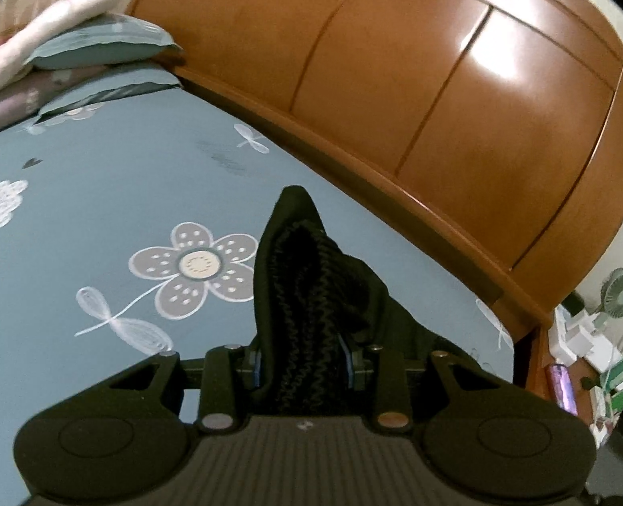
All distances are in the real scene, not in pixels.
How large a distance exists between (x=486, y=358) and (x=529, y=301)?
13.2cm

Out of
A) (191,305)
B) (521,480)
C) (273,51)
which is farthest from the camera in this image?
(273,51)

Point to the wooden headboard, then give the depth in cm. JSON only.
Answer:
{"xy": [448, 113], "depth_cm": 40.2}

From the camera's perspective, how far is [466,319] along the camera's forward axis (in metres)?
0.408

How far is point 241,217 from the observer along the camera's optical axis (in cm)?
41.6

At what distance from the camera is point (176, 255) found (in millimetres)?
337

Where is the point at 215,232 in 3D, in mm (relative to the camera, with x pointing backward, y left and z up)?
(-383, 126, 28)

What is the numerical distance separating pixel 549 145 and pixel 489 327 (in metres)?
0.303

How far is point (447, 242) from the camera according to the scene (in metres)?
0.456

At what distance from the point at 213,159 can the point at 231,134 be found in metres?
0.114

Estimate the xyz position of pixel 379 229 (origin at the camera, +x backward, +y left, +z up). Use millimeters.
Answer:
(-494, -113, 39)

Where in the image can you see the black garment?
(308, 289)

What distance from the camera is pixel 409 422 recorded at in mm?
57

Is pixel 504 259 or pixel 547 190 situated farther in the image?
pixel 504 259

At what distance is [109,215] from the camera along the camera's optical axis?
341 mm

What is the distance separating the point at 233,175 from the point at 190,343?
11.94 inches

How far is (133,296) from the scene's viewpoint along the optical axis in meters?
0.281

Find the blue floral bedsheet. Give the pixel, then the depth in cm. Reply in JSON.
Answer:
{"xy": [108, 201], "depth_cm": 35.5}

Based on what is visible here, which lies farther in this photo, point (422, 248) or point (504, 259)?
point (422, 248)

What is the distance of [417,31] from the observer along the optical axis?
382 millimetres
